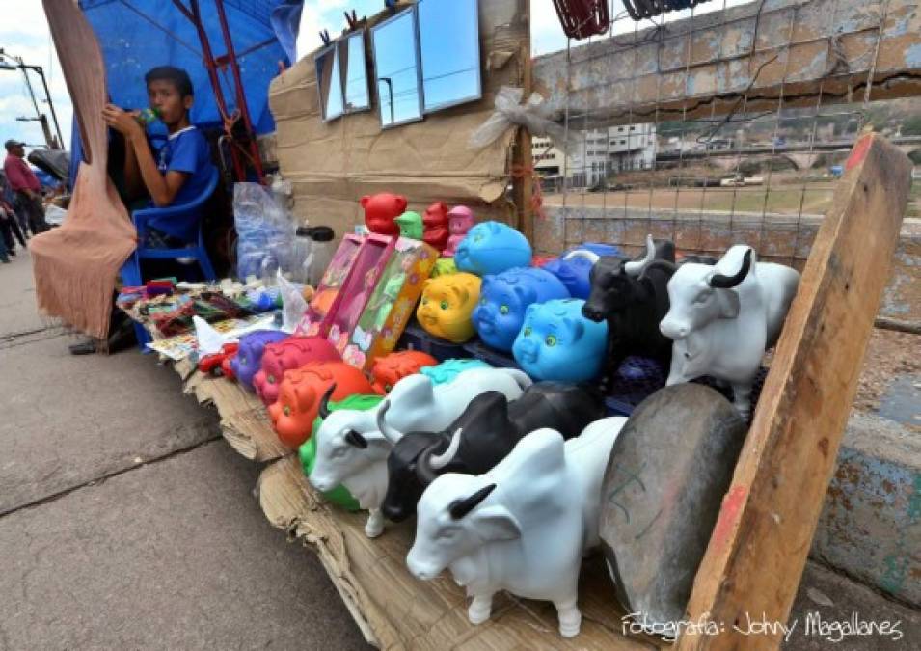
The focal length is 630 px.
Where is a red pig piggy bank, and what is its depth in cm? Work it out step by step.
Position in the image: (311, 397)
Edges: (275, 426), (354, 366)
Apparent span = sqrt((354 - 275)**2 + (426 - 366)**2) = 99 px
Actual span ~ 16.8 cm
Depth = focal length * actual span / apparent span = 630 * 16.8 / 99 = 106.9 cm
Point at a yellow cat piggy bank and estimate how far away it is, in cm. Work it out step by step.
Position in the image: (449, 306)
Edges: (440, 336), (460, 273)
Apparent span = sqrt((460 - 440)**2 + (336 - 273)**2) = 66 px
Actual span ~ 12.6 cm
Depth = focal length * actual span / apparent span = 630 * 12.6 / 66 = 120.3 cm
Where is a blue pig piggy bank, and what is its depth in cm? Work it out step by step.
Position in the image: (512, 303)
Edges: (477, 332), (549, 272)
Apparent span = sqrt((549 - 477)**2 + (332 - 272)**2) = 94 px
Actual span ~ 16.3 cm
Depth = focal length * actual span / apparent span = 630 * 16.3 / 94 = 109.2 cm
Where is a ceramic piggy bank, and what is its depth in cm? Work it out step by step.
Position in the image: (518, 522)
Edges: (423, 580), (626, 420)
Apparent span = sqrt((626 - 423)**2 + (580 - 420)**2) = 258 px
Actual span ~ 29.8 cm
Depth = focal length * actual span / apparent span = 630 * 29.8 / 258 = 72.8 cm
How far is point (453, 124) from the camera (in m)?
1.664
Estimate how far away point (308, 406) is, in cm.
105.2
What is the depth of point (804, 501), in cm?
64.8
